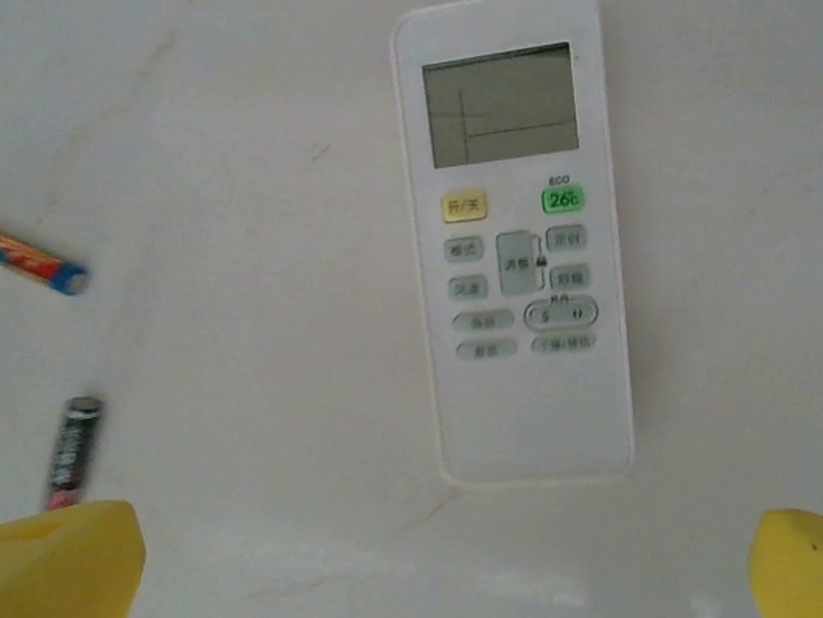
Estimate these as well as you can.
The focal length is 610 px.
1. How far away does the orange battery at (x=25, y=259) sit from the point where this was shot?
0.198 m
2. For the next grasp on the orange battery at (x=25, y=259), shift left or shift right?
Left
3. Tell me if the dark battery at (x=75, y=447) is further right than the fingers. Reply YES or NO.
NO
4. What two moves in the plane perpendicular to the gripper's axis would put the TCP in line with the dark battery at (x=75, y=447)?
Left: 0.126 m and down: 0.061 m
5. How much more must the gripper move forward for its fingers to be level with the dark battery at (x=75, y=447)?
0.095 m
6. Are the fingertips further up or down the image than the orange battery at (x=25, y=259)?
Down
